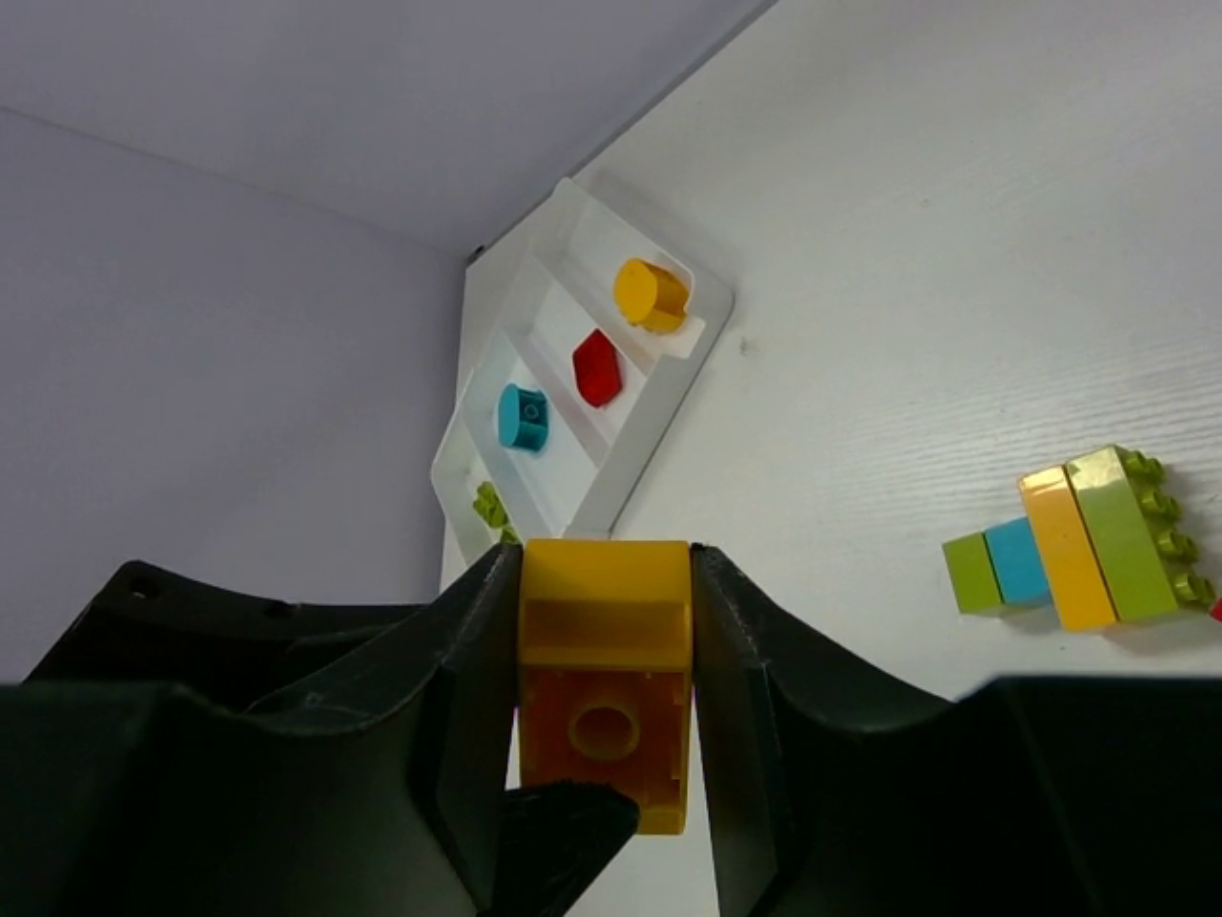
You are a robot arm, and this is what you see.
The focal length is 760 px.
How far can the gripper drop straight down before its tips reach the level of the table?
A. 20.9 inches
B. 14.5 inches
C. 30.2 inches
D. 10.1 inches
D. 10.1 inches
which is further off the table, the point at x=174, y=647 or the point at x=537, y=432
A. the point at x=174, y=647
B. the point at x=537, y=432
A. the point at x=174, y=647
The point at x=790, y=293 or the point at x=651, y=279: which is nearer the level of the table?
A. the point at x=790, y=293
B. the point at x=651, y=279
A. the point at x=790, y=293
